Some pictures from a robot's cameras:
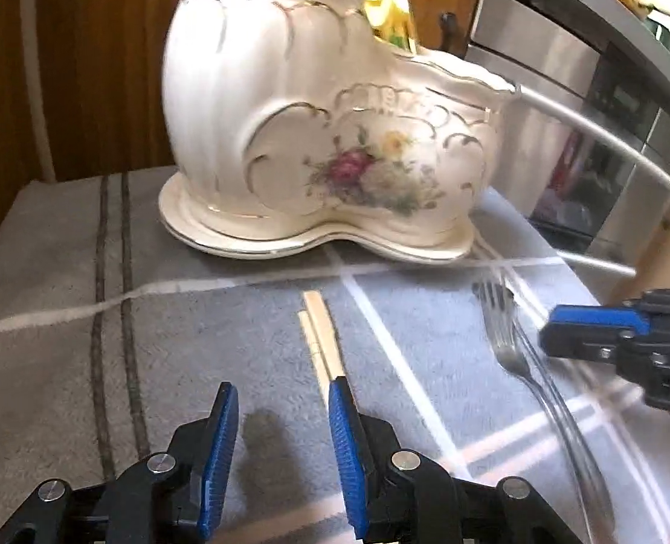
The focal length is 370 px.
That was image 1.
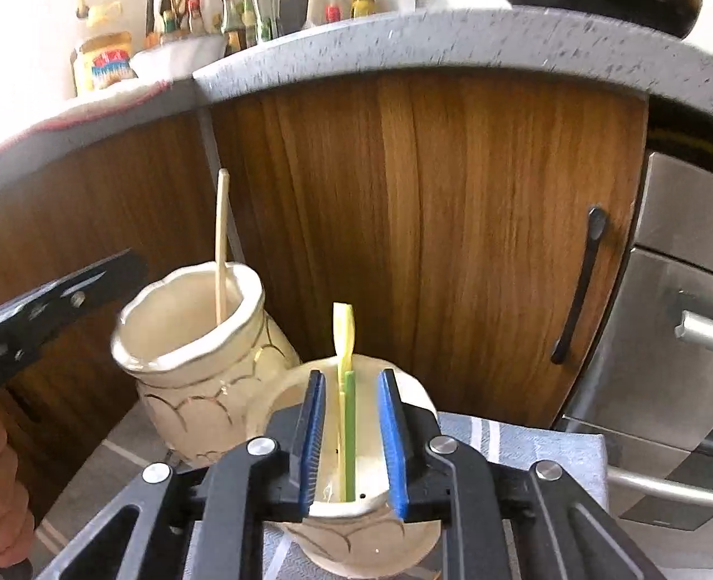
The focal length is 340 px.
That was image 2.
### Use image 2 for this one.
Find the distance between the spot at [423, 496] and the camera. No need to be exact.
Along the camera's viewing axis, the spot at [423, 496] is 7 centimetres out.

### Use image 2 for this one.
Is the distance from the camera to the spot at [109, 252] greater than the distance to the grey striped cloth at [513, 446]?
Yes

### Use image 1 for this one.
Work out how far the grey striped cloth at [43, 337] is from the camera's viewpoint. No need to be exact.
The range from the camera to the grey striped cloth at [43, 337] is 13 centimetres.

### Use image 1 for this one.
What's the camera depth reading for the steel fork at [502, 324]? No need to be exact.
Along the camera's viewing axis, the steel fork at [502, 324] is 20 centimetres out.

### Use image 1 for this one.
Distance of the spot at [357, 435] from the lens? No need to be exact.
The camera is separated from the spot at [357, 435] by 9 centimetres.

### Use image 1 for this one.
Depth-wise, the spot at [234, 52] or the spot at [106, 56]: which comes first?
Of the two, the spot at [234, 52] and the spot at [106, 56], the one nearest the camera is the spot at [234, 52].

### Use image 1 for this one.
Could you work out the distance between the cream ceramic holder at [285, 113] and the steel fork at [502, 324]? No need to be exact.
Between the cream ceramic holder at [285, 113] and the steel fork at [502, 324], the distance is 16 centimetres.

